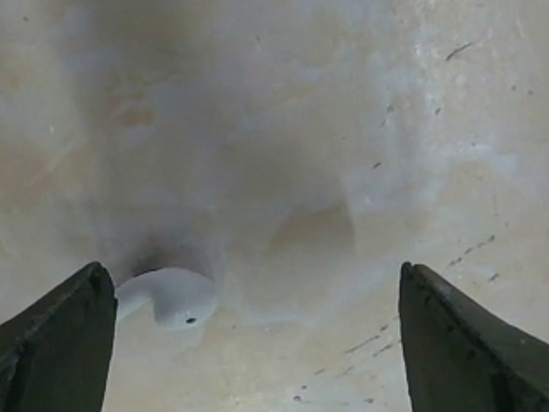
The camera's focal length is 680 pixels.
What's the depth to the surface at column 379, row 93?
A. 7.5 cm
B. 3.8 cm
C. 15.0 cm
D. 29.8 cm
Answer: C. 15.0 cm
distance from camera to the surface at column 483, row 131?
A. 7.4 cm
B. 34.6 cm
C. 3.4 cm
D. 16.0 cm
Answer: D. 16.0 cm
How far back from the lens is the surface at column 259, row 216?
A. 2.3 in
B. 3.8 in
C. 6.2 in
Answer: C. 6.2 in
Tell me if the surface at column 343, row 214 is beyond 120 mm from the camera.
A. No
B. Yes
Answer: B. Yes
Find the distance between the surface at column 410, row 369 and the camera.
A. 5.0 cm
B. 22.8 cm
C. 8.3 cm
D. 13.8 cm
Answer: D. 13.8 cm
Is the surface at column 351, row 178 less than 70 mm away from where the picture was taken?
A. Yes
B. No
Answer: B. No
